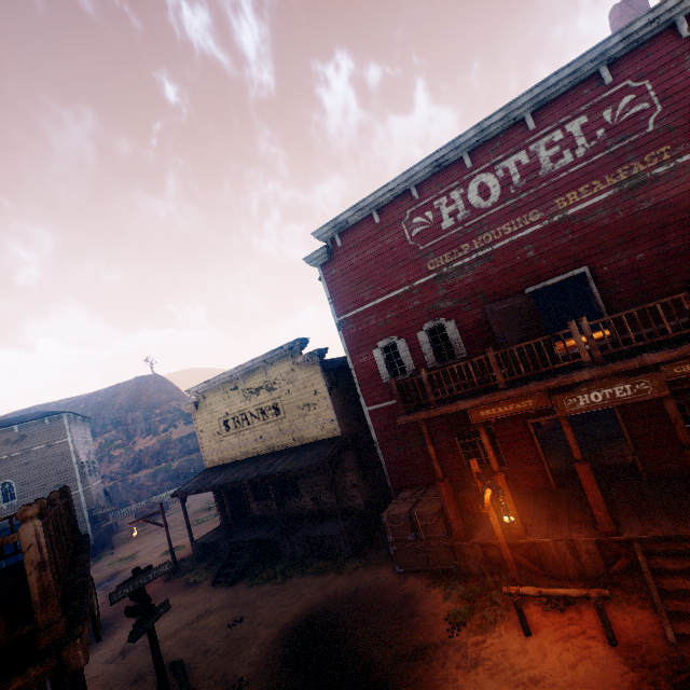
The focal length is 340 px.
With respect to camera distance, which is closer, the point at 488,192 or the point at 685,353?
the point at 685,353

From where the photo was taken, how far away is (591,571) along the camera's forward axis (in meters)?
8.20

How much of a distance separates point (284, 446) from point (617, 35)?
60.8 feet

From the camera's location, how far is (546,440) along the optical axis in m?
15.9

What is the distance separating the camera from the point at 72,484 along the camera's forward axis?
26016 mm

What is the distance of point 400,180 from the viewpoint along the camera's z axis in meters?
12.8

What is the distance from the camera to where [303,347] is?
16.0 m

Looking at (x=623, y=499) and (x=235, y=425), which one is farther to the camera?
(x=235, y=425)

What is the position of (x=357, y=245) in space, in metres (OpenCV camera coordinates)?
(0.51, -4.11, 14.23)

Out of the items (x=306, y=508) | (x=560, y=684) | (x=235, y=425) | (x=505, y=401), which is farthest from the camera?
(x=235, y=425)

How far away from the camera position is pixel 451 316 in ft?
40.7

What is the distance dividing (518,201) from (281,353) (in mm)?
11206

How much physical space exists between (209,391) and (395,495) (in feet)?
38.6

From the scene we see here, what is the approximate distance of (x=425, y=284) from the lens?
42.1 ft

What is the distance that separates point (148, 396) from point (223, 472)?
192 feet

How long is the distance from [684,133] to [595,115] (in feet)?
7.08

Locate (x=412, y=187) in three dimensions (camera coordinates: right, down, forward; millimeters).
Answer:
(2495, -5848, 12773)

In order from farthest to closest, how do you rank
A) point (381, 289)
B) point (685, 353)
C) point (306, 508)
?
point (306, 508) → point (381, 289) → point (685, 353)

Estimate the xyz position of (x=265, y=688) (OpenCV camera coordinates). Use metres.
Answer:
(-1.88, 8.14, 8.18)

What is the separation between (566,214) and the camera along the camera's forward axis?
34.2 ft

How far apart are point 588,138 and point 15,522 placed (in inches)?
1499

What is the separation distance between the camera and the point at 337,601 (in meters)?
10.7
